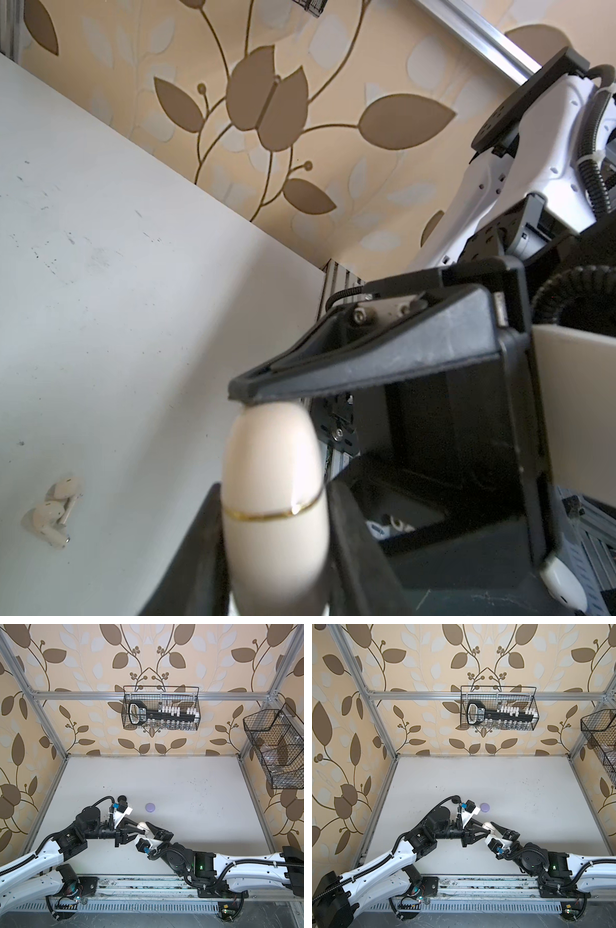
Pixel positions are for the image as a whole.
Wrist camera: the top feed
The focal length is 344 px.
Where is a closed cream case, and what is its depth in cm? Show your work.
Location: (271, 458)
Endpoints: (223, 516), (327, 506)
Span in the image = √((327 − 223)² + (516 − 506)²) = 104 px
Physical span ≈ 2.3 cm
Distance from the camera = focal length × physical span ÷ span in the image = 344 × 2.3 ÷ 104 = 7.6 cm
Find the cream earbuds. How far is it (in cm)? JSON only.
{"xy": [51, 511], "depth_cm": 24.2}
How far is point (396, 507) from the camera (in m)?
0.131
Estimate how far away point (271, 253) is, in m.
0.626
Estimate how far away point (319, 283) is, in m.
0.645
